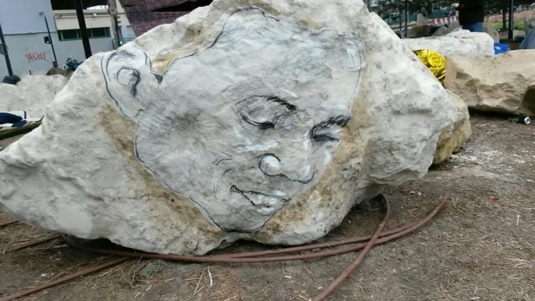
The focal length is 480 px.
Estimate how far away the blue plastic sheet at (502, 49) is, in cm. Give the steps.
Edge pixels: (493, 48), (510, 48)
Physical size ≈ 25.9 cm
Size in the image = 510 − 493 = 17 px
Depth = focal length × physical size / size in the image = 480 × 25.9 / 17 = 731.3 cm
